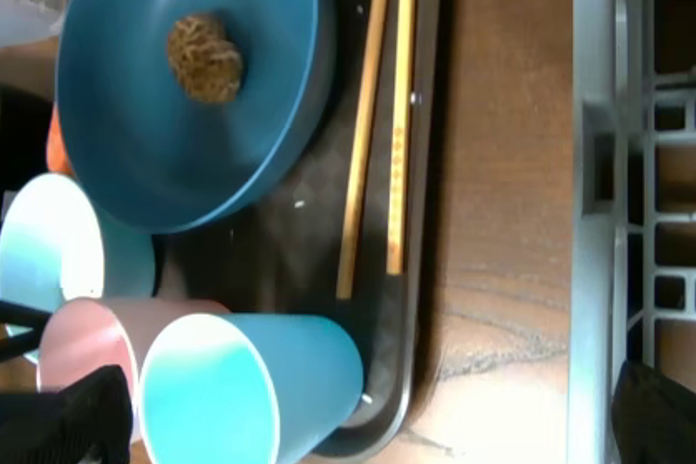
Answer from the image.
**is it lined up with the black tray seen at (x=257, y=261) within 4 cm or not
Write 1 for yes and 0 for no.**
0

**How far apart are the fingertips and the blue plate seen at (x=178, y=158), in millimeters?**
Around 289 mm

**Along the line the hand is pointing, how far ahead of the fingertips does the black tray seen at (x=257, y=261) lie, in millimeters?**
Around 201 mm

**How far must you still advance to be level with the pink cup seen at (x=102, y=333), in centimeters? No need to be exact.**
Around 14 cm

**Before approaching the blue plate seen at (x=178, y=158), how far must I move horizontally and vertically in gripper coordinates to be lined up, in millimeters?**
128 mm to the left, then 41 mm down

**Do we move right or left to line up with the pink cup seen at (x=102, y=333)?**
Left

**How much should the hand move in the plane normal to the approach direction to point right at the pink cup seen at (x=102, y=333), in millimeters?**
134 mm to the left, then 92 mm down

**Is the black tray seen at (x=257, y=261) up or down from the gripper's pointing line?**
Down

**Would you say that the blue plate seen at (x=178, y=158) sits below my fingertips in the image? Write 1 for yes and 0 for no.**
0

